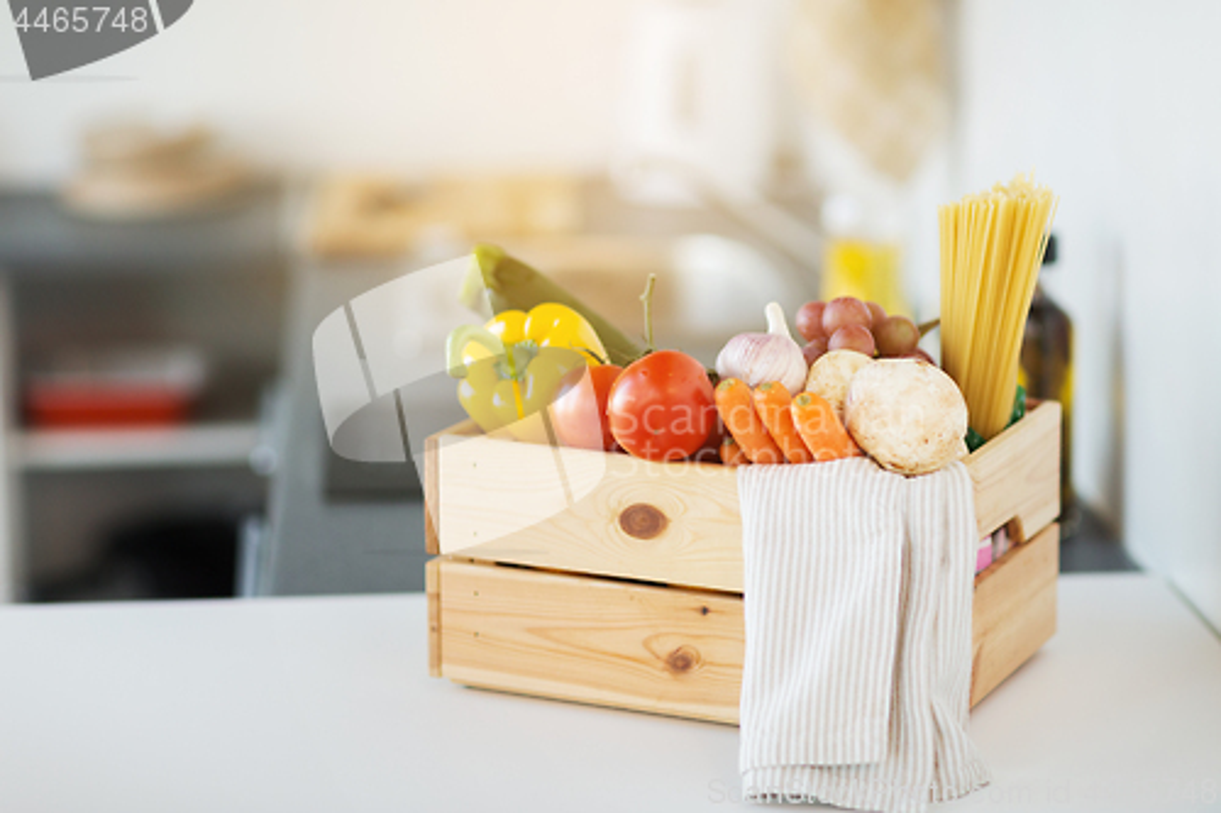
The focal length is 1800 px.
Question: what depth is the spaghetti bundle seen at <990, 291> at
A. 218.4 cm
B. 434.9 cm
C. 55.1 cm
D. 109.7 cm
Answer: D.

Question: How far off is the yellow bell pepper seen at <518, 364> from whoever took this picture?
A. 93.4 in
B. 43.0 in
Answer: B.

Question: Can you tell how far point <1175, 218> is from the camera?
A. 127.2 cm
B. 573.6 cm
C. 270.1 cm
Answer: A.

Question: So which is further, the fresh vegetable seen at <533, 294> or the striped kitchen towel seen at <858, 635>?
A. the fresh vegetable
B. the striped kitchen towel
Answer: A.

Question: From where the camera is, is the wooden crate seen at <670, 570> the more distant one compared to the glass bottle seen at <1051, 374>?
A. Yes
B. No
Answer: B.

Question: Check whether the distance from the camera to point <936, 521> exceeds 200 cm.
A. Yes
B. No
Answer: B.

